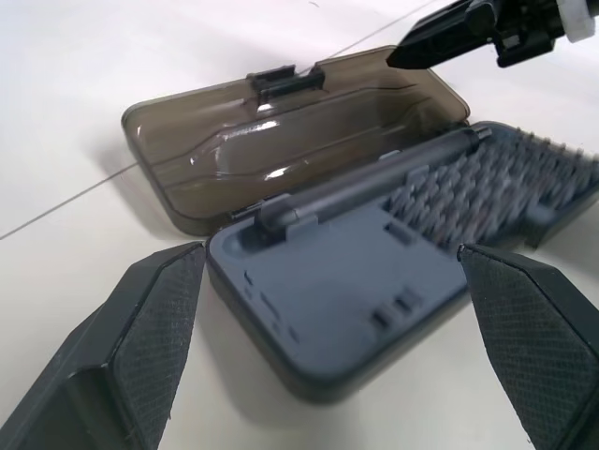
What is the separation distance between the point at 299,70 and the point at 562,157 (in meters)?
0.18

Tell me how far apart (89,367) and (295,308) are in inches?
3.11

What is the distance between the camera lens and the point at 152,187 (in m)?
0.18

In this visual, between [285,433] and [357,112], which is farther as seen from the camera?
[357,112]

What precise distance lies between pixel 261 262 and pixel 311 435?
62 millimetres

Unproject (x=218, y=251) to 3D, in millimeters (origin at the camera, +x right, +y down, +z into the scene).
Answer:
(-31, 10, 144)

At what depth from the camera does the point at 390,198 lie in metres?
0.17

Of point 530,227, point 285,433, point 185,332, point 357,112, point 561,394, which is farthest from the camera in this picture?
point 357,112

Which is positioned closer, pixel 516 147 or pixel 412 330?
pixel 412 330

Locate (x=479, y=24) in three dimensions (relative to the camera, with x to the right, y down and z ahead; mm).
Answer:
(96, -107, 195)

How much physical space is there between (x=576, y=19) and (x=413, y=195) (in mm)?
127

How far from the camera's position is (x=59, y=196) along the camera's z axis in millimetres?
176

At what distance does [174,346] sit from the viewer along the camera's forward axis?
0.08 meters

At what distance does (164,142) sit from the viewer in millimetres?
197

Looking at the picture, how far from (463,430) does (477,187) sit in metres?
0.11

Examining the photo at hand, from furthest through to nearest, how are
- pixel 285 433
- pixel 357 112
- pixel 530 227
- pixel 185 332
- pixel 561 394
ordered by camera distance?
pixel 357 112 → pixel 530 227 → pixel 285 433 → pixel 185 332 → pixel 561 394

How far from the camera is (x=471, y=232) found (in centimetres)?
16.1

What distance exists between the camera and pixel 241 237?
15.1cm

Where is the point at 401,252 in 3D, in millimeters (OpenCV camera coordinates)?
(41, 11, 151)

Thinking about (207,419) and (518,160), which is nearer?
(207,419)

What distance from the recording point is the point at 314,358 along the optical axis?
4.39 inches

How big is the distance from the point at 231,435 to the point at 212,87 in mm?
190

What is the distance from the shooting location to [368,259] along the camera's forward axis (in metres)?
0.15
